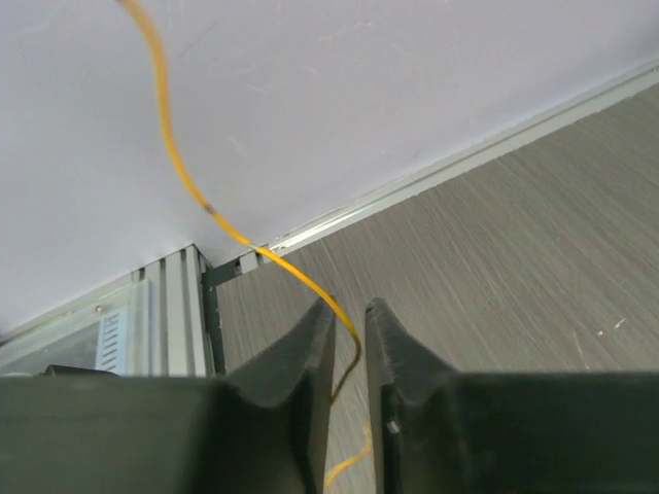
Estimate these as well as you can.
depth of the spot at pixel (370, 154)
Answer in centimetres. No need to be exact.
58
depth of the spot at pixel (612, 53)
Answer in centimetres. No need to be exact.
58
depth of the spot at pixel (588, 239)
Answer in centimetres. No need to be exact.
40
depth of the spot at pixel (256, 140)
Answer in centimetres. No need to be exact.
53
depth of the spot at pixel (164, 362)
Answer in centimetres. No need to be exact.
48
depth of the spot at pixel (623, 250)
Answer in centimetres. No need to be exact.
38
